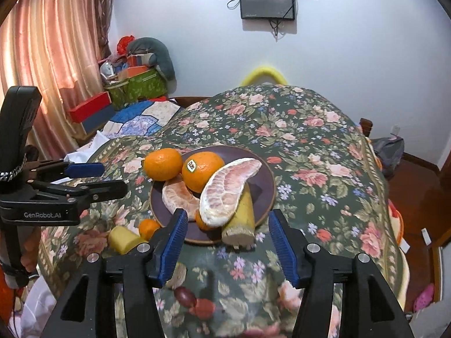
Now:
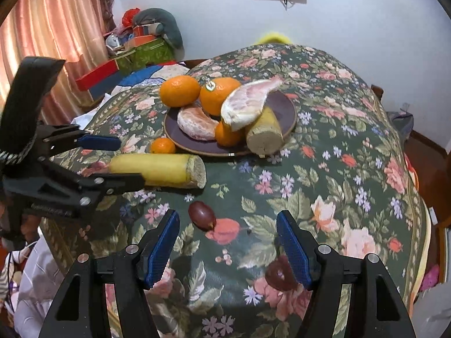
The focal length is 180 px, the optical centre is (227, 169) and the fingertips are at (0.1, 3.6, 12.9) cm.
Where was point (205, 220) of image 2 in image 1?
[187, 301]
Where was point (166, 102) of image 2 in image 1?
[151, 176]
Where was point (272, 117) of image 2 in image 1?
[247, 210]
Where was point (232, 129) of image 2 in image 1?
[208, 226]
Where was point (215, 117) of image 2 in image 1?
[197, 194]
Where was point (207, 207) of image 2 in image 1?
[189, 292]
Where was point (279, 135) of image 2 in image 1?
[250, 234]
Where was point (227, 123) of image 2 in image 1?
[204, 222]
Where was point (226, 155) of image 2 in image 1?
[206, 242]
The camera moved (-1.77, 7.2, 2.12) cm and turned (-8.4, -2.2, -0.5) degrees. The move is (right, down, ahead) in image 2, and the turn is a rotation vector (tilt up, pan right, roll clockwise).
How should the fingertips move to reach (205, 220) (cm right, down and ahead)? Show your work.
In image 1: (187, 301)
Lens distortion: too large to triangulate
Depth ≈ 14.2 cm
Right of the camera = (x - centre x) · depth / focal length = (205 - 227) · 14.2 / 180 = -1.7 cm
Down from the camera = (y - centre y) · depth / focal length = (220 - 169) · 14.2 / 180 = 4.0 cm
From the fingertips = (right, down, depth) - fingertips = (-1.7, 4.0, 14.2) - (0.1, 3.6, 12.9) = (-1.8, 0.4, 1.3) cm
If I closed now, would that point be between the fingertips? maybe
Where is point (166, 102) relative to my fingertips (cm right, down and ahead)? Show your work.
In image 1: (151, 176)
Lens distortion: too large to triangulate
Depth ≈ 24.6 cm
Right of the camera ≈ -9.0 cm
Down from the camera ≈ -10.1 cm
From the fingertips = (right, down, depth) - fingertips = (-9.0, -10.1, 24.6) - (0.1, 3.6, 12.9) = (-9.1, -13.7, 11.7) cm
If I closed now, would that point be between the fingertips? no
